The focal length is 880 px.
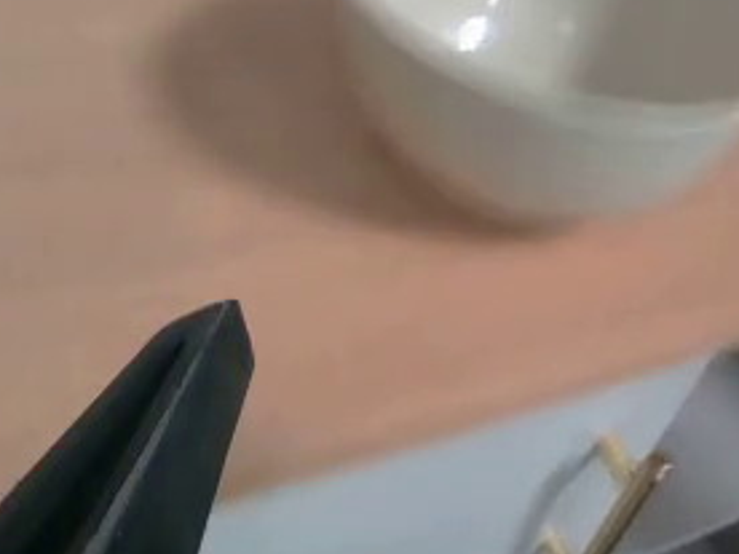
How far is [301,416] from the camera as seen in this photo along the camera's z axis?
0.636 feet

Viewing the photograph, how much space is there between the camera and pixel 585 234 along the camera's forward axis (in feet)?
0.844

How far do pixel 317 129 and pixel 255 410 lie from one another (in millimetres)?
110

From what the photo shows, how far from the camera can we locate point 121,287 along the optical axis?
215 mm

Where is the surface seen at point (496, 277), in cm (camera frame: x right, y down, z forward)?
(3.5, 0.0, 23.7)

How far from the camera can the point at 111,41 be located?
29.2 cm

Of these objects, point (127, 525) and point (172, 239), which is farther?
point (172, 239)

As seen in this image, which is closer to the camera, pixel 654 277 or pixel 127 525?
pixel 127 525

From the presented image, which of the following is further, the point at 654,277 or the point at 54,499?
the point at 654,277

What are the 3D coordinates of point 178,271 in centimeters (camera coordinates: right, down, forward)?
(-4.5, -0.1, 22.1)

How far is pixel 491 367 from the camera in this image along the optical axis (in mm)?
212

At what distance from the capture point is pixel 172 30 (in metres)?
0.302

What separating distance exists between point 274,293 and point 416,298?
0.036m

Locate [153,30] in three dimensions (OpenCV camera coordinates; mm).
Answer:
(-67, -78, 300)

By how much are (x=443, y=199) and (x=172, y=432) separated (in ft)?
0.555

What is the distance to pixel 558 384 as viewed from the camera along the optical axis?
8.31 inches

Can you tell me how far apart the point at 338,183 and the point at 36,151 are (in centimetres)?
7.8

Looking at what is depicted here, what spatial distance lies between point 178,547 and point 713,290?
192 millimetres

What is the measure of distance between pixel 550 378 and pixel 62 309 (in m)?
0.114

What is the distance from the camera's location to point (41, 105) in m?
0.262

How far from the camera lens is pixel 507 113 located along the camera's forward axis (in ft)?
0.718
